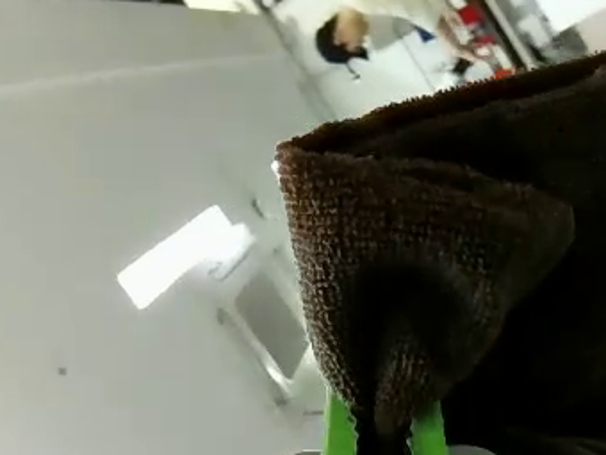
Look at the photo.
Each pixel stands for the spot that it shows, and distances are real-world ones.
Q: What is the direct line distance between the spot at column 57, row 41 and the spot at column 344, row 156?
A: Around 3.20 m, point to point.
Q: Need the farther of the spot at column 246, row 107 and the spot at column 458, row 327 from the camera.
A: I'd go with the spot at column 246, row 107.
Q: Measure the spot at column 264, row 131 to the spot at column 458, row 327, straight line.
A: Around 4.42 m.
